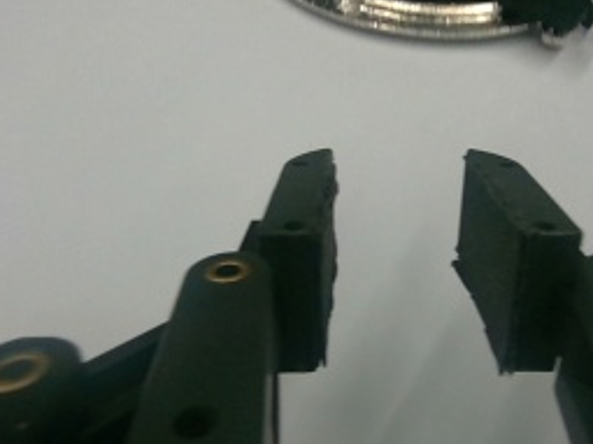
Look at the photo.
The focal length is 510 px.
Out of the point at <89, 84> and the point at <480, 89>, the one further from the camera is the point at <89, 84>.
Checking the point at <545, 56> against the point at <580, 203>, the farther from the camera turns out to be the point at <545, 56>.
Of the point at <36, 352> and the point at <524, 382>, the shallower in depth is the point at <36, 352>.
